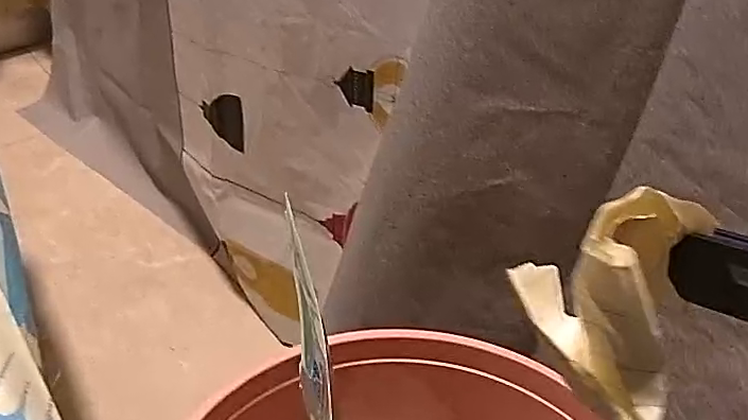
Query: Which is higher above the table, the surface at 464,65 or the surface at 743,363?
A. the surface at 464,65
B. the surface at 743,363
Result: A
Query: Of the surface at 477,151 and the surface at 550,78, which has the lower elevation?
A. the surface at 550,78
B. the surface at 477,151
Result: B
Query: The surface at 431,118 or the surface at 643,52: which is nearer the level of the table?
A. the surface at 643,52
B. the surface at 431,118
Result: B
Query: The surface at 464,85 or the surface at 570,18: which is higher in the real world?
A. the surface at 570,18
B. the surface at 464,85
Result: A
